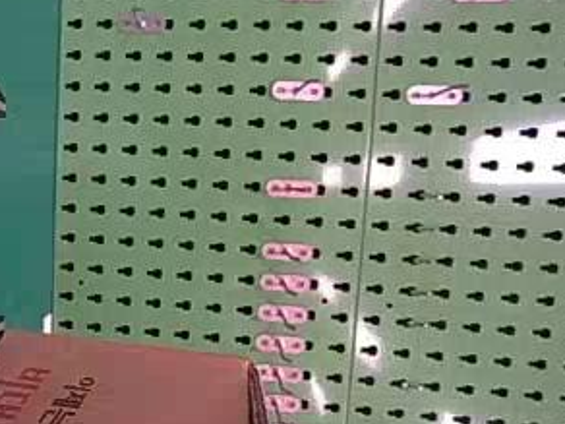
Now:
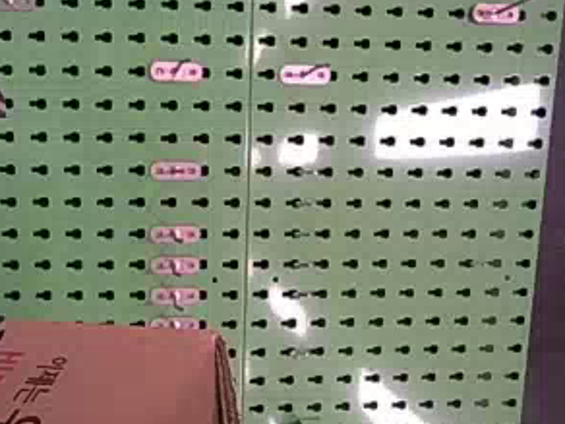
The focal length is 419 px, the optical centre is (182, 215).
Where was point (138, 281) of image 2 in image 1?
[246, 296]
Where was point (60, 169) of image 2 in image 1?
[178, 182]
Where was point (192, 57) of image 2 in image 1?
[314, 76]
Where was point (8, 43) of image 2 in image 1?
[138, 63]
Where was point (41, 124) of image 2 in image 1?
[163, 139]
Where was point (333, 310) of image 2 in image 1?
[454, 344]
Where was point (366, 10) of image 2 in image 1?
[508, 27]
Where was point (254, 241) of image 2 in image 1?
[368, 264]
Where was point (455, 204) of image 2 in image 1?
out of view
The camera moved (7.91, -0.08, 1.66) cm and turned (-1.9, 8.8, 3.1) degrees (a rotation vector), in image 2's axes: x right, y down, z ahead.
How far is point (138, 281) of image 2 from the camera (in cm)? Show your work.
Match in image 1: (246, 296)
Lens distortion: small
Without the rotation = (246, 296) rotated by (1.9, -8.8, -3.1) degrees = (185, 279)
Parallax in x = 185 − 138 = 47 px
Pixels from centre = 185 − 182 = 3 px
Depth = (focal length × move right − pixels from centre × move ahead) / parallax = (419 × 7.91 − 3 × 1.66) / 47 = (3314.29 − 4.98) / 47 = 3309.31 / 47 = 70.4 cm
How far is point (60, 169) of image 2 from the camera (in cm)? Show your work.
Match in image 1: (178, 182)
Lens distortion: small
Without the rotation = (178, 182) rotated by (1.9, -8.8, -3.1) degrees = (111, 169)
Parallax in x = 111 − 60 = 51 px
Pixels from centre = 111 − 182 = -71 px
Depth = (focal length × move right − pixels from centre × move ahead) / parallax = (419 × 7.91 − (-71) × 1.66) / 51 = (3314.29 − (-117.86)) / 51 = 3432.15 / 51 = 67.3 cm
